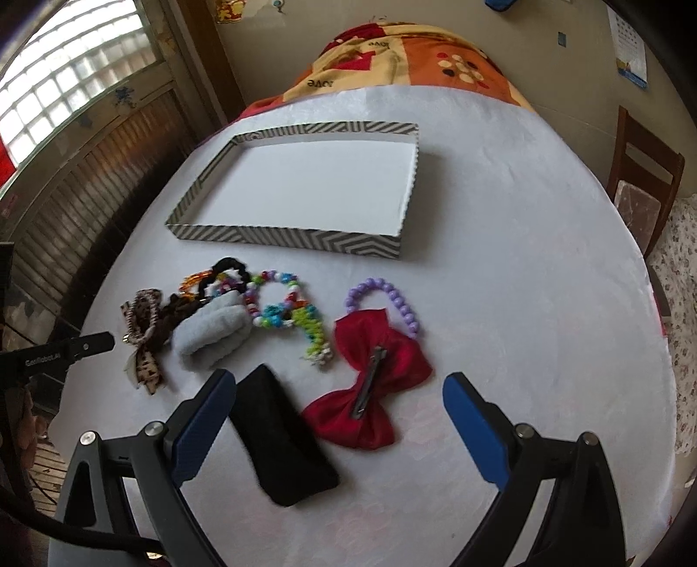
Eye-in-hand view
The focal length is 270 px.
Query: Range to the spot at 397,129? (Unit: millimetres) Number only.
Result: 329
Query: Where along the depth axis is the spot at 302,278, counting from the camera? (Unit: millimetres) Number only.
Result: 263
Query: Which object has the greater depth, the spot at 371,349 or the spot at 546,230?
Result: spot at 546,230
